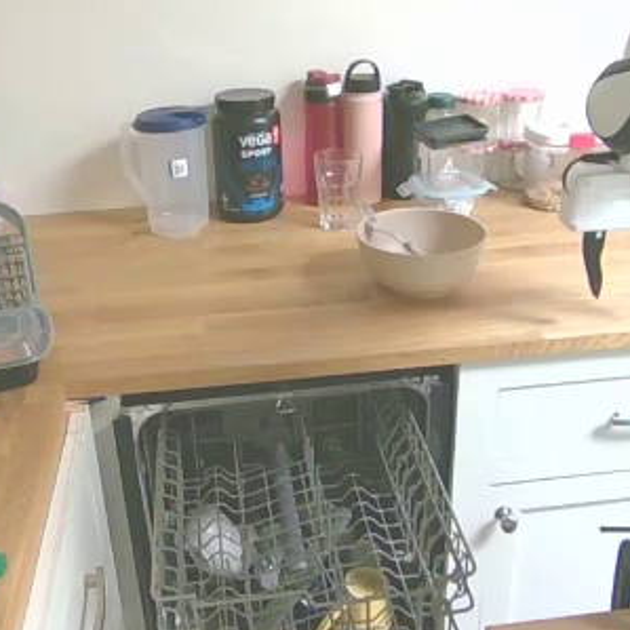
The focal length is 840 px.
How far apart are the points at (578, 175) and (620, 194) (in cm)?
5.8
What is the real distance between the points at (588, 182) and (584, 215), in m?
0.04
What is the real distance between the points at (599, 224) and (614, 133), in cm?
18.5
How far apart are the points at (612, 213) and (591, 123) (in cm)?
17.1
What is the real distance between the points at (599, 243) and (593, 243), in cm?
0.8
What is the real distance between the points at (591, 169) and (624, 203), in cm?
6.0
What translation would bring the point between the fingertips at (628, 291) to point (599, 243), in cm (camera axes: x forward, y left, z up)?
-4.1, 5.6, 6.3
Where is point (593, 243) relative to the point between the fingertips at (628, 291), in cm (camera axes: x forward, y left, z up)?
-4.2, 6.4, 6.3
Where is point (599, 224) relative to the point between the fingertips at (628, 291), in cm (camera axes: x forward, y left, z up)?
-5.9, 6.3, 8.6
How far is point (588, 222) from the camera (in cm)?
103.8
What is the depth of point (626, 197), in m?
1.03
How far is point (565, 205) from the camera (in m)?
1.04
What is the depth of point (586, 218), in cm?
103.6
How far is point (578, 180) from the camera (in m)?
1.02
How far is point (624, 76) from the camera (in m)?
0.87
